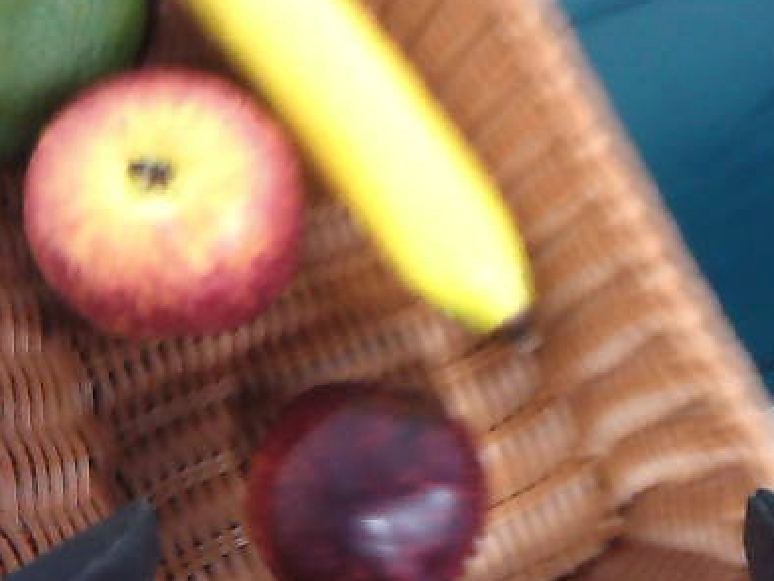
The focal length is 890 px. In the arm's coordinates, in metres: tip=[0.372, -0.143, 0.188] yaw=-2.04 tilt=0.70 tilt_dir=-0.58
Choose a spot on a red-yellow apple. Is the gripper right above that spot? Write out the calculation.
Red-yellow apple: pixel (166, 198)
Spot straight below the gripper: (425, 563)
Offset right in the picture ≈ -0.064 m
Offset up in the picture ≈ 0.084 m
Picture right, in the arm's axes = (cos(yaw), sin(yaw)) = (cos(-2.04), sin(-2.04)) = (-0.452, -0.892)
Picture up, in the arm's axes = (-sin(yaw), cos(yaw)) = (0.892, -0.452)
Move = offset right × picture right + offset up × picture up = -0.064 × (-0.452, -0.892) + 0.084 × (0.892, -0.452) = (0.104, 0.019) m
Target = tip + move = (0.372, -0.143) + (0.104, 0.019) = (0.476, -0.124) m
Distance to move = √(0.104² + 0.019²) = 0.106 m
Lined up (within 0.02 m)? 0.106 ≥ 0.02, so no
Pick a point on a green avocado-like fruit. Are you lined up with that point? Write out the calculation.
Green avocado-like fruit: pixel (22, 18)
Spot straight below the gripper: (425, 563)
Offset right in the picture ≈ -0.109 m
Offset up in the picture ≈ 0.140 m
Picture right, in the arm's axes = (cos(yaw), sin(yaw)) = (cos(-2.04), sin(-2.04)) = (-0.452, -0.892)
Picture up, in the arm's axes = (-sin(yaw), cos(yaw)) = (0.892, -0.452)
Move = offset right × picture right + offset up × picture up = -0.109 × (-0.452, -0.892) + 0.140 × (0.892, -0.452) = (0.174, 0.034) m
Target = tip + move = (0.372, -0.143) + (0.174, 0.034) = (0.546, -0.109) m
Distance to move = √(0.174² + 0.034²) = 0.177 m
Lined up (within 0.02 m)? 0.177 ≥ 0.02, so no
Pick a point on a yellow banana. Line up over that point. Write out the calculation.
Yellow banana: pixel (305, 68)
Spot straight below the gripper: (425, 563)
Offset right in the picture ≈ -0.035 m
Offset up in the picture ≈ 0.137 m
Picture right, in the arm's axes = (cos(yaw), sin(yaw)) = (cos(-2.04), sin(-2.04)) = (-0.452, -0.892)
Picture up, in the arm's axes = (-sin(yaw), cos(yaw)) = (0.892, -0.452)
Move = offset right × picture right + offset up × picture up = -0.035 × (-0.452, -0.892) + 0.137 × (0.892, -0.452) = (0.138, -0.031) m
Target = tip + move = (0.372, -0.143) + (0.138, -0.031) = (0.510, -0.174) m
Distance to move = √(0.138² + (-0.031)²) = 0.141 m
Lined up before the move (within 0.02 m)? 0.141 ≥ 0.02, so no
